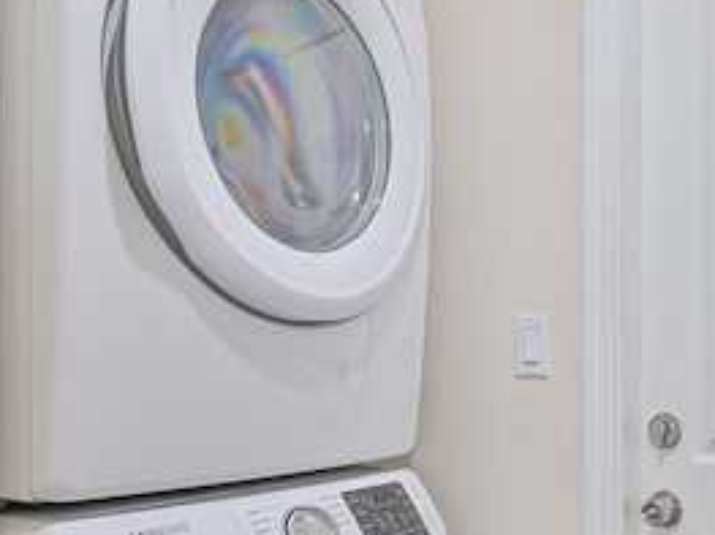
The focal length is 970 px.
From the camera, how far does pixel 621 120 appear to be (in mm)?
1531

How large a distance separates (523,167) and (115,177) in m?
0.73

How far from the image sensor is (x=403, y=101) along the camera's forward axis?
1.49 m

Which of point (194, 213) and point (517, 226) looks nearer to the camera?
point (194, 213)

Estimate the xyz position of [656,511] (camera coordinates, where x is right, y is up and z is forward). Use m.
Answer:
(0.47, -0.38, 1.44)

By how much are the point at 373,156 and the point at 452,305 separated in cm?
36

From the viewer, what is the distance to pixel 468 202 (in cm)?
171

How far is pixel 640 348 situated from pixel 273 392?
1.96 ft

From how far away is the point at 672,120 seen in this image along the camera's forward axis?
59.6 inches

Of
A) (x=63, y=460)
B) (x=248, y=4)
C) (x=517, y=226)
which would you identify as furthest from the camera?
(x=517, y=226)

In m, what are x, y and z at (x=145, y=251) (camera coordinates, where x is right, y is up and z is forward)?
(-0.23, 0.01, 1.16)

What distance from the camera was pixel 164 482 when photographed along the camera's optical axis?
1.18 meters

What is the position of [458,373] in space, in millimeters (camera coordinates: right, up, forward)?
(176, -186, 1690)

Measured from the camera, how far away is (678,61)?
1.52 m

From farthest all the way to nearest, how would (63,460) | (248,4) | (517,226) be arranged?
(517,226), (248,4), (63,460)

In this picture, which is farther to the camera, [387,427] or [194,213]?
[387,427]

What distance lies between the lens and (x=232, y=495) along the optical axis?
1.26m

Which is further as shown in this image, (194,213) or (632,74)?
(632,74)

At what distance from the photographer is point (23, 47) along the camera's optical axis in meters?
1.18

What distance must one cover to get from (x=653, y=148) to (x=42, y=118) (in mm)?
885

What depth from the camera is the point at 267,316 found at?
4.12ft

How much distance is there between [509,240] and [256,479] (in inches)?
24.4

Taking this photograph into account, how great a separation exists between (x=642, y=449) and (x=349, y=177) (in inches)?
24.6
